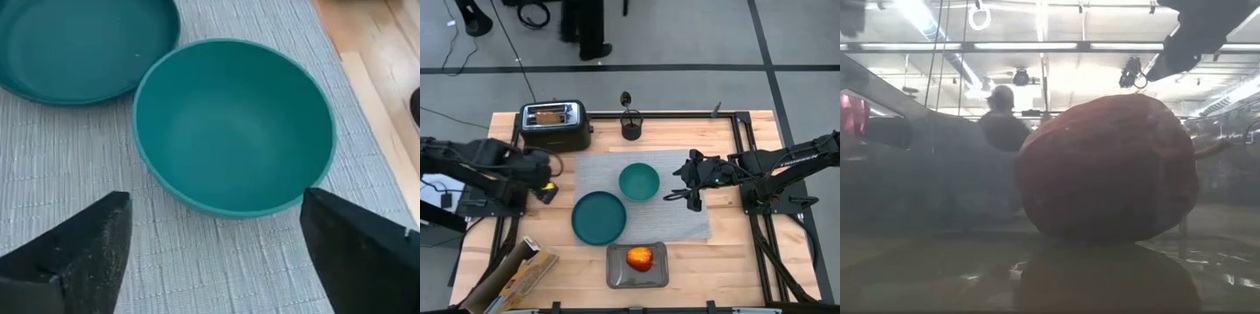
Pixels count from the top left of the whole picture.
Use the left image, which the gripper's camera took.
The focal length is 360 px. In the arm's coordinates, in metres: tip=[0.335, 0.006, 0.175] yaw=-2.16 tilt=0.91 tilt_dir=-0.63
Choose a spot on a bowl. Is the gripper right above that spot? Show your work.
Bowl: pixel (234, 124)
Where the gripper would land: (186, 290)
Offset right in the image ≈ 0.041 m
Offset up in the image ≈ 0.139 m
Image right, in the arm's axes = (cos(yaw), sin(yaw)) = (cos(-2.16), sin(-2.16)) = (-0.556, -0.831)
Image up, in the arm's axes = (-sin(yaw), cos(yaw)) = (0.831, -0.556)
Move = offset right · image right + offset up · image up = 0.041 · (-0.556, -0.831) + 0.139 · (0.831, -0.556) = (0.093, -0.111) m
New position = tip + move = (0.335, 0.006) + (0.093, -0.111) = (0.428, -0.105) m
Length of the move = √(0.093² + (-0.111)²) = 0.145 m
Lined up (within 0.02 m)? 0.145 ≥ 0.02, so no
